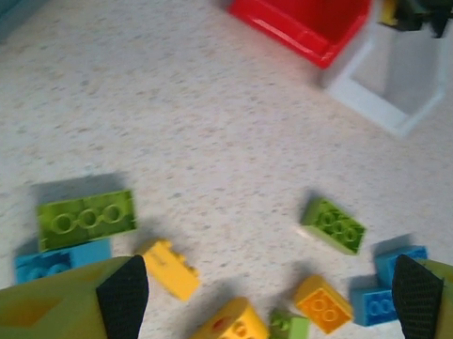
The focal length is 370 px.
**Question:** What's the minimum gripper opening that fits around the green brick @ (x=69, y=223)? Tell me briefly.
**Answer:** About 3cm.

